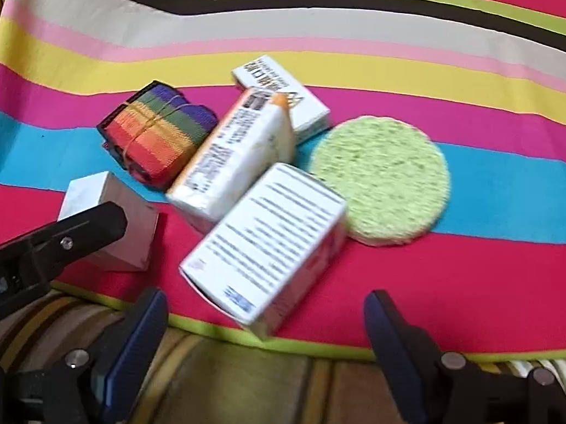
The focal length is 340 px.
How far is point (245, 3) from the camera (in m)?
0.323
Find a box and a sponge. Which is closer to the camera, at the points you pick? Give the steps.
Box: at (260, 260), depth ≈ 13.0 cm
Sponge: at (385, 166), depth ≈ 17.4 cm
Depths: 13.0 < 17.4
Closer to the camera: box
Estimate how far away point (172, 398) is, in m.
0.117
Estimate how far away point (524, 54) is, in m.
0.230
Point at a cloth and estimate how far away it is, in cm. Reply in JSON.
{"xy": [449, 3], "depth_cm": 28.4}
